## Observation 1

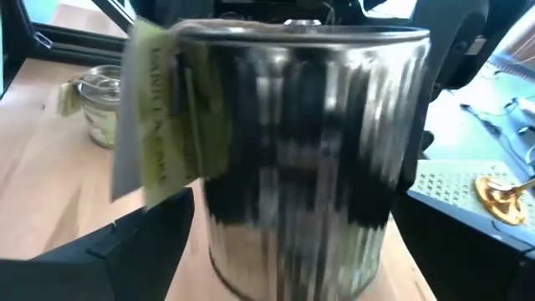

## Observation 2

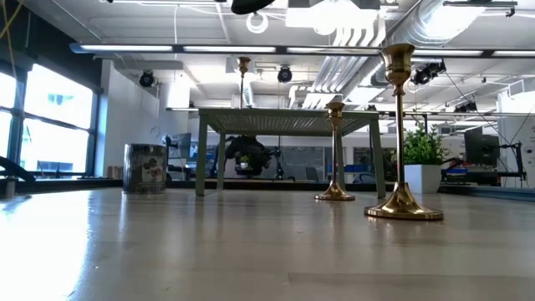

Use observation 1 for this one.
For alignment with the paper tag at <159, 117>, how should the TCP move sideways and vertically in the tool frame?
Left: 41 mm, then up: 38 mm.
